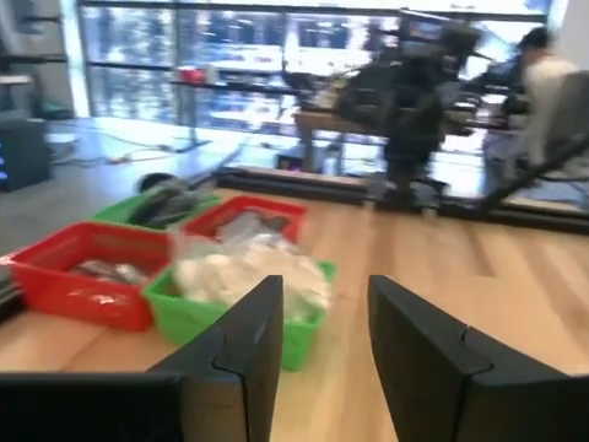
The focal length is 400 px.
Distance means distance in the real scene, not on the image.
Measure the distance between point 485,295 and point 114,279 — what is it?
427 millimetres

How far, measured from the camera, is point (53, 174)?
367.8 centimetres

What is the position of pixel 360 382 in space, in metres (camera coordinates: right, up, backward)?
(0.055, -0.135, -0.330)

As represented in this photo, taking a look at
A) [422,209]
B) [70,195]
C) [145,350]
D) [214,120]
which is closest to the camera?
[145,350]

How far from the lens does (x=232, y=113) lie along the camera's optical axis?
457.2 centimetres

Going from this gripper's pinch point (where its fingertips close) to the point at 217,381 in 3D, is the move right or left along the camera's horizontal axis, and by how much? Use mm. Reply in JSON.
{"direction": "left", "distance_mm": 19}

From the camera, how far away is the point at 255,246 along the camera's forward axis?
1.140 ft

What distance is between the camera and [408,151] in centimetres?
69.0

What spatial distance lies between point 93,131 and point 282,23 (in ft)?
8.66

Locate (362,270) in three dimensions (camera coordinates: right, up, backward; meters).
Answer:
(0.087, -0.064, -0.510)

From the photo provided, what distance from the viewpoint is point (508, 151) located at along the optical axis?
2611 millimetres

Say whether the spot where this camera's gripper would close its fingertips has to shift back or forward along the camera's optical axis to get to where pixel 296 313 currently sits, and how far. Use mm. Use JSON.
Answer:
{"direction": "forward", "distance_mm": 209}

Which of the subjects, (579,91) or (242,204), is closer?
(242,204)

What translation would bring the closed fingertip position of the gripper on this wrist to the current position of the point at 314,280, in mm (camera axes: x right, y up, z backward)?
(7, -30, -227)

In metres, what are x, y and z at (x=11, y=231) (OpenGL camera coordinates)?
(-1.856, -0.068, -2.581)

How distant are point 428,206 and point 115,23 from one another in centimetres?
497.2

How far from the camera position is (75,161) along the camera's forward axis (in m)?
4.06

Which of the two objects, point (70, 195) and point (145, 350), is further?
point (70, 195)

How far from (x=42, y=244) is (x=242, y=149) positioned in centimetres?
423.2

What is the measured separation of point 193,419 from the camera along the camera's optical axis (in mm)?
35

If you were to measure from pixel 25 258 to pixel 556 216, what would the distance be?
0.79 m

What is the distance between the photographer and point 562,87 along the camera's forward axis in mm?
2392

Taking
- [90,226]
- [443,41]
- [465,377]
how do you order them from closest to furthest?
[465,377] → [90,226] → [443,41]

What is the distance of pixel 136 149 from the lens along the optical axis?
4.46m

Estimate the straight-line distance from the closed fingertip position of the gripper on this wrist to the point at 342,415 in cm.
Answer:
22.7

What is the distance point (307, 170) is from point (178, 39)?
3.23m
